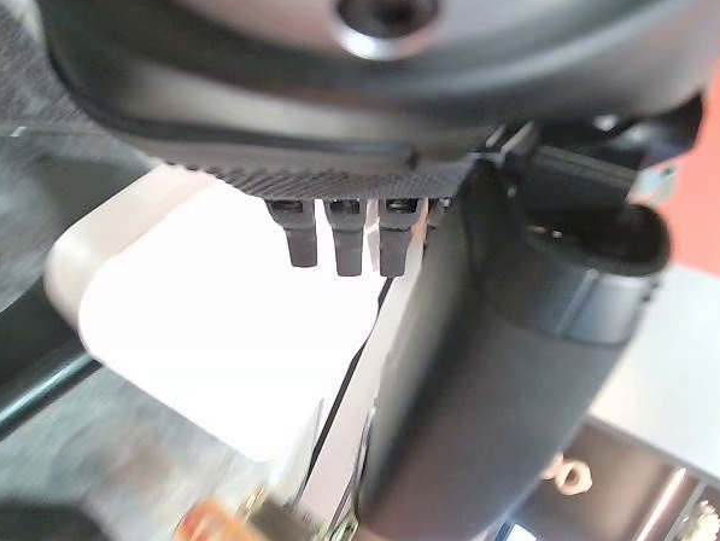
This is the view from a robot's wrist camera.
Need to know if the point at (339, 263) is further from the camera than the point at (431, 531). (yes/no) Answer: Yes
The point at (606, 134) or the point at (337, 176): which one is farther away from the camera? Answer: point at (337, 176)
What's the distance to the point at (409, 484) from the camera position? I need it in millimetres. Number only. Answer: 68
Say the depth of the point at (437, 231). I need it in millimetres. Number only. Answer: 68
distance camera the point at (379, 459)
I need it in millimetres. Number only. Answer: 72
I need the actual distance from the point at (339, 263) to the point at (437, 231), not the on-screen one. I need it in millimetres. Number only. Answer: 117
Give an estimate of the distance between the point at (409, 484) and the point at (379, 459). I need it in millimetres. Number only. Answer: 7
